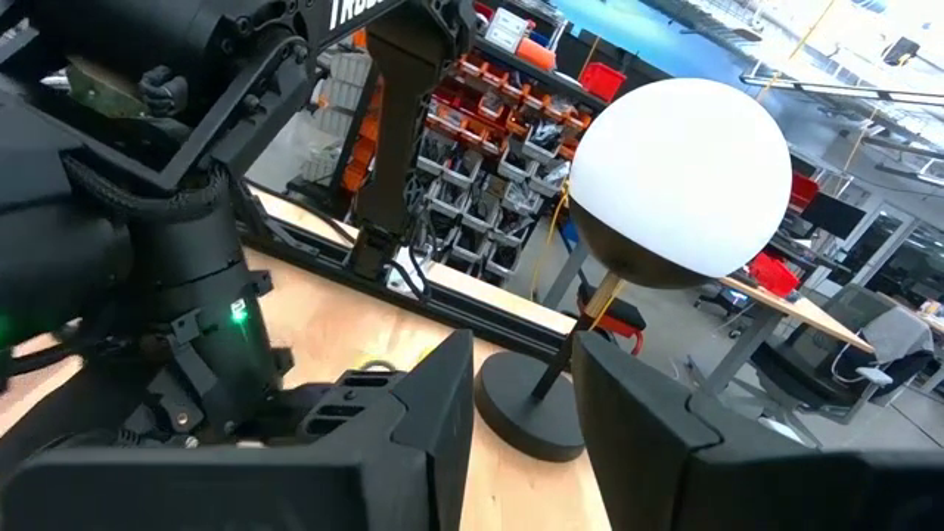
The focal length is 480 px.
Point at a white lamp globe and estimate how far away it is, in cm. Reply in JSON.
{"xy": [680, 170], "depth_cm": 39.7}
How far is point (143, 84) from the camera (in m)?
0.15
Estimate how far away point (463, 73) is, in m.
2.08
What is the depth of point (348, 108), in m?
2.64
